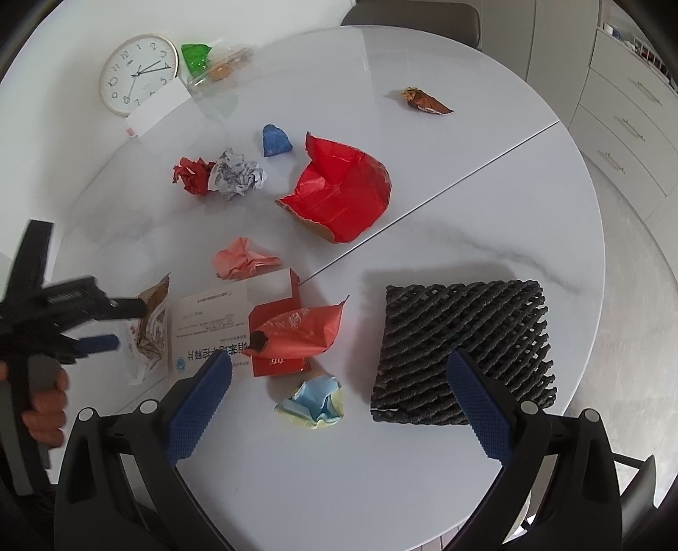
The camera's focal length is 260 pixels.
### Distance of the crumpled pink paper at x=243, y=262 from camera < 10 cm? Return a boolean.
false

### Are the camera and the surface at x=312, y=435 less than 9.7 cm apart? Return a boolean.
false

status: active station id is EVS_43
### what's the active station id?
EVS_43

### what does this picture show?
a gripper over a pale table scattered with crumpled paper, wrappers and a black woven-looking mesh.

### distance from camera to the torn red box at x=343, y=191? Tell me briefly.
Maybe 23.7 cm.

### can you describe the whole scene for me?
a pale round-edged table has crumpled papers, wrappers, a flattened-looking box and a black mesh spread over it, with a round clock near the far left edge. dark gripper fingers with blue pads reach in from the bottom, and a hand holding another black device shows at the left. pale cabinets with drawers and a chair back are visible behind the table.

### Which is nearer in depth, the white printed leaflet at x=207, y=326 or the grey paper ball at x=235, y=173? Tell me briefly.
The white printed leaflet.

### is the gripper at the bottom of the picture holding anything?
no, nothing

